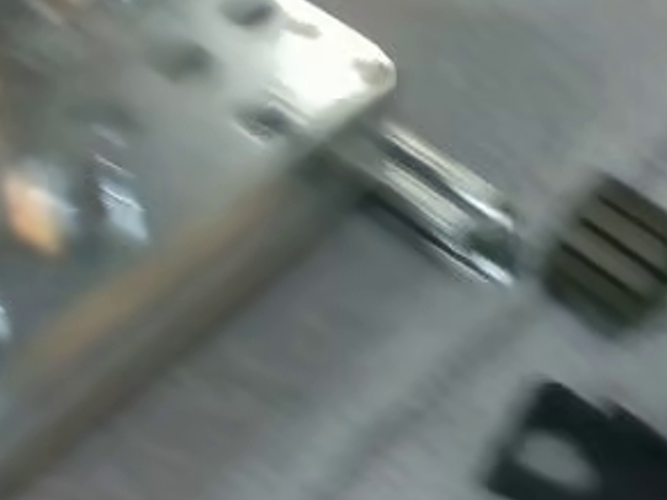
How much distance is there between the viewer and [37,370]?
385 mm

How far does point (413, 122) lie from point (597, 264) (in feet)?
0.335

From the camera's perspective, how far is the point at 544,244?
434 millimetres

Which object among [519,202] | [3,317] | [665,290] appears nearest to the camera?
[3,317]

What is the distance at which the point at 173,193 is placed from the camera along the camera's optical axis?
41.0cm

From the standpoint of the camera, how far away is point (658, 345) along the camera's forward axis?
435 mm

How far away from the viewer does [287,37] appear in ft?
1.463

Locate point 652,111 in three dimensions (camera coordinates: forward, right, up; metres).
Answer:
(0.496, 0.113, 0.050)

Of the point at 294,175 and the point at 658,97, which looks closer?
the point at 294,175

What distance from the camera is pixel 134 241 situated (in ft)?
1.315

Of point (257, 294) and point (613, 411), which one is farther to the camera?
point (257, 294)

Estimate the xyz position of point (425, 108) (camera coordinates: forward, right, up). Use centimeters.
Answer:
(49.9, 3.2, 5.0)

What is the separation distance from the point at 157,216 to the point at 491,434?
0.116 meters

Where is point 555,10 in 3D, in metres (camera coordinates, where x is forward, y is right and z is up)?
(0.528, 0.083, 0.090)

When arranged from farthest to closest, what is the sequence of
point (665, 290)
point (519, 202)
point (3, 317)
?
point (519, 202)
point (665, 290)
point (3, 317)

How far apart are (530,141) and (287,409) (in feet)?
0.444

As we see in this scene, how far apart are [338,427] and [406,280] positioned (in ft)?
0.193

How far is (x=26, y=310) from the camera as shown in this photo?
38.9 cm

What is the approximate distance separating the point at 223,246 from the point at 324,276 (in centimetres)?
4.8

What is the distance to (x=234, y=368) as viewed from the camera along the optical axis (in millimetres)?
435

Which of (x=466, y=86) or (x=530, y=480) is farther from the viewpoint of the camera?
(x=466, y=86)

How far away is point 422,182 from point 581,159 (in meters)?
0.063

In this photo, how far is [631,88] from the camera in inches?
19.78
